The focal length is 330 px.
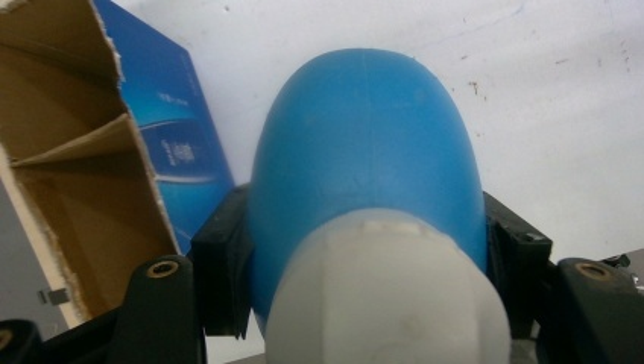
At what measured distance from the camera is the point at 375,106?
78 mm

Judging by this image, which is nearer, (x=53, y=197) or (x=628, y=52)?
(x=53, y=197)

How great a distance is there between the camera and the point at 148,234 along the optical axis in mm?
350

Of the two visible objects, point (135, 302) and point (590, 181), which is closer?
point (135, 302)

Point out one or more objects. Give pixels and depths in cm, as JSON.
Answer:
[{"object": "open cardboard box", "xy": [84, 166], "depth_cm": 29.5}]

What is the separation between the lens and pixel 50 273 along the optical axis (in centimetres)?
43.1

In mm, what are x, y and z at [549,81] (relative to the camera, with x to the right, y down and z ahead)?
(257, -113, 367)

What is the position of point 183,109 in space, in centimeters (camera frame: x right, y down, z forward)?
(-13.4, -7.0, 32.0)

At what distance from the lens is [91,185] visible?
0.298 m

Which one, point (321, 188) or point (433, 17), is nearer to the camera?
point (321, 188)

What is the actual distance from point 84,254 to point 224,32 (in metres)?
0.269

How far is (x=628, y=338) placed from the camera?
0.169 feet

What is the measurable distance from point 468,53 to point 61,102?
414 millimetres

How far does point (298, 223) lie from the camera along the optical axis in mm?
72

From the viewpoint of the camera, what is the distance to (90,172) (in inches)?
11.86

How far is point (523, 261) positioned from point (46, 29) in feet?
1.139

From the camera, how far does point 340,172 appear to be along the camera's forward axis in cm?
7.2

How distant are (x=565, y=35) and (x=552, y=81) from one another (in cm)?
5.0
